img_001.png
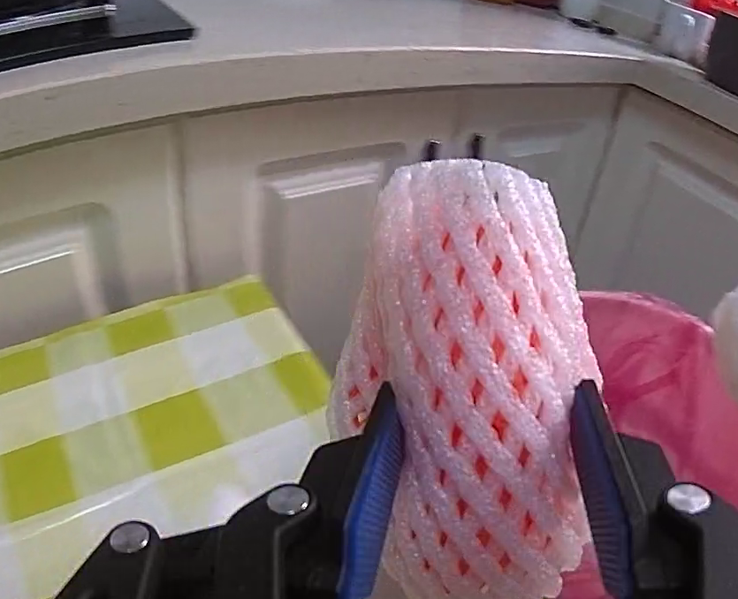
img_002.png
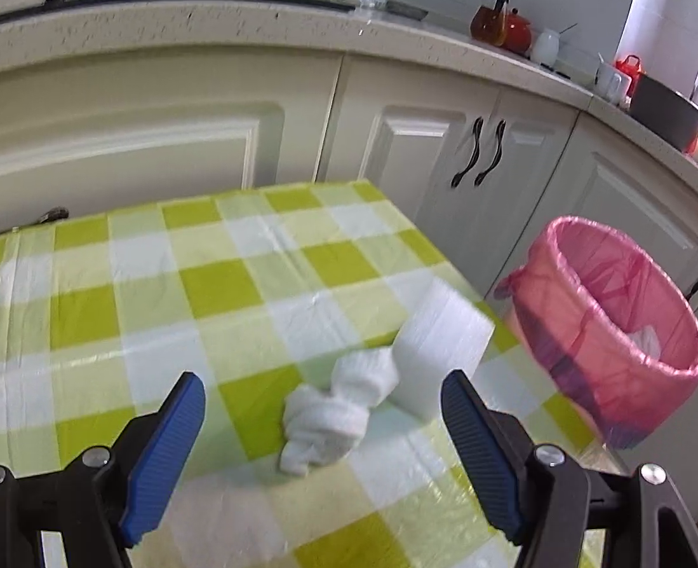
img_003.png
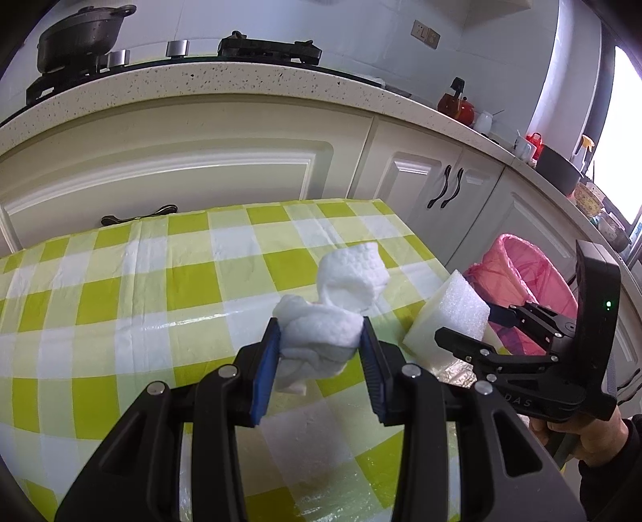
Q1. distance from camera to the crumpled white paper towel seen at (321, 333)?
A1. 4.1 in

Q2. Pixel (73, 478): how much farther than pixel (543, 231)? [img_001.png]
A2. 7.5 in

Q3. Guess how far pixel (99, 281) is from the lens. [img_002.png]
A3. 10.7 in

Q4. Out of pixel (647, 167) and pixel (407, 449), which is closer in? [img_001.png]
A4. Pixel (407, 449)

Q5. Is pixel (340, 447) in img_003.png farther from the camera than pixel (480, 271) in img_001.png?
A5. Yes

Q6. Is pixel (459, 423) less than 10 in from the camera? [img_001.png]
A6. Yes

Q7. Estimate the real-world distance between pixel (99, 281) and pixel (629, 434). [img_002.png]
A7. 20.2 in

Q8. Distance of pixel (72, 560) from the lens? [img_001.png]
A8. 10.5 in

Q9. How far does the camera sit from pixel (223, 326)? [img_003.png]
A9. 8.1 in

